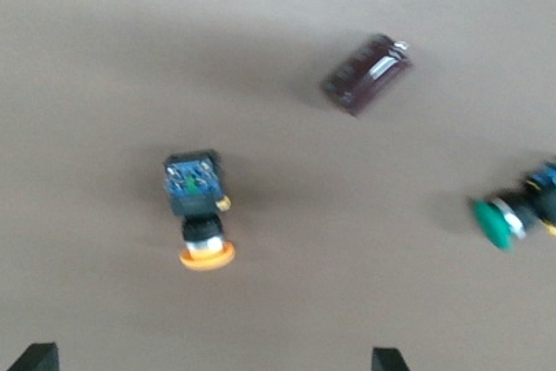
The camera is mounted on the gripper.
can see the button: yes
